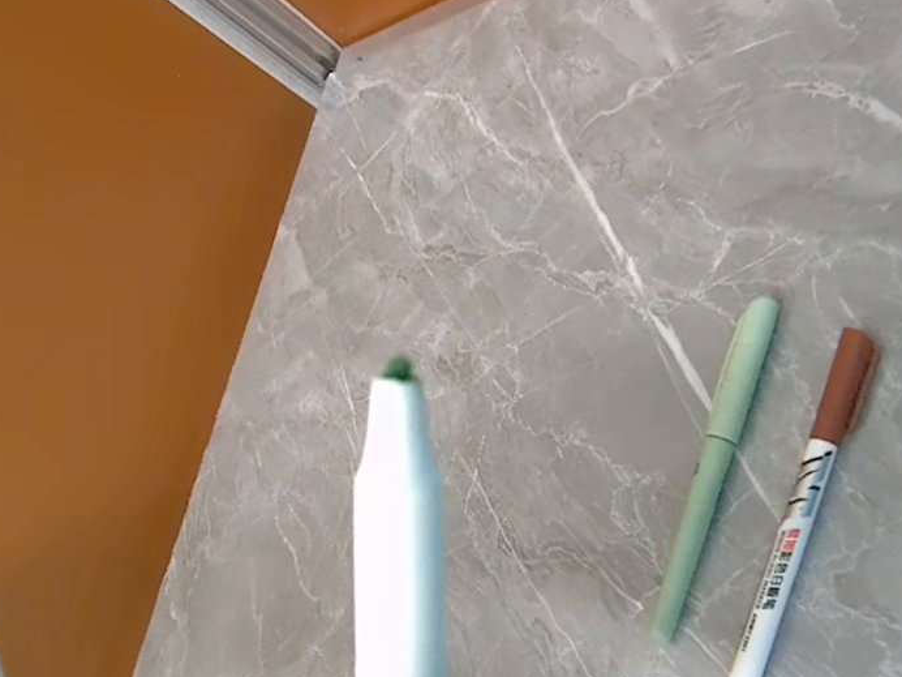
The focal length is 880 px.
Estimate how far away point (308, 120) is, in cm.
79.4
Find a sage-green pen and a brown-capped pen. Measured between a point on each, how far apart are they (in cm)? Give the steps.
Sage-green pen: at (717, 472), depth ≈ 35.3 cm
Brown-capped pen: at (802, 518), depth ≈ 32.2 cm
Offset across the image ≈ 2.5 cm
Depth offset = 35.3 − 32.2 = 3.1 cm
Total distance = √(offset across the image² + depth offset²) = √(2.5² + 3.1²) = 4.0 cm
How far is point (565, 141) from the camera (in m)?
0.50
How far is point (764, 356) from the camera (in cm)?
35.8
